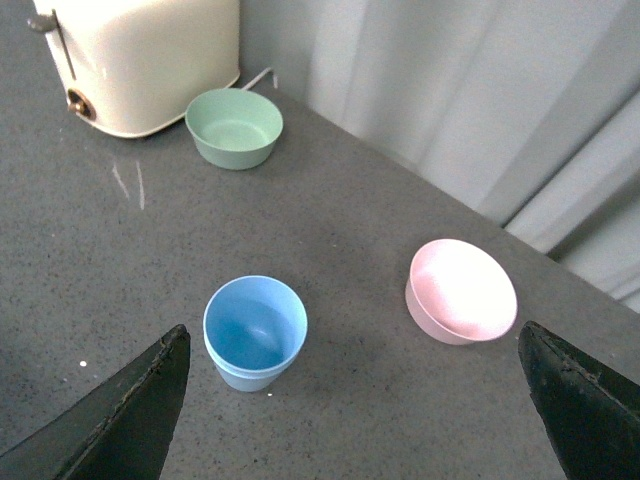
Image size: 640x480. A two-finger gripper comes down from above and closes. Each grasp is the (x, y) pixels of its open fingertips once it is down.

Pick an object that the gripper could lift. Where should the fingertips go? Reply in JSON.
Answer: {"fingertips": [[200, 352], [297, 367]]}

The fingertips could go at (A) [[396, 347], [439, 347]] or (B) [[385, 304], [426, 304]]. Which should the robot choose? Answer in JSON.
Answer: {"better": "B", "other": "finger_hits_object"}

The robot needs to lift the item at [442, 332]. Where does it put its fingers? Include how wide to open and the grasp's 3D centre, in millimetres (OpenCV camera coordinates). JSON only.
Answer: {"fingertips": [[404, 338], [445, 322]], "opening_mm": 56, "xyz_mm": [111, 91, 421]}

